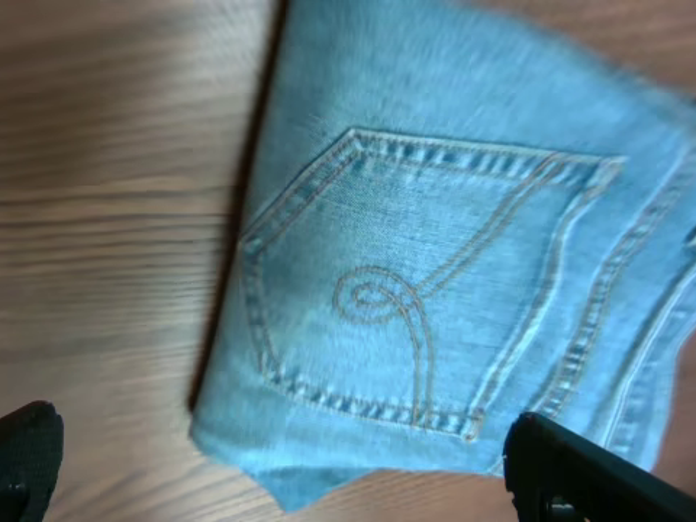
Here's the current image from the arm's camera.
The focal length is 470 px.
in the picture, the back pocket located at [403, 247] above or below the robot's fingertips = above
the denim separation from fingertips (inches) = 5.5
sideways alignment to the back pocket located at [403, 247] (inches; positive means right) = 1.8
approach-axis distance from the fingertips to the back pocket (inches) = 3.9
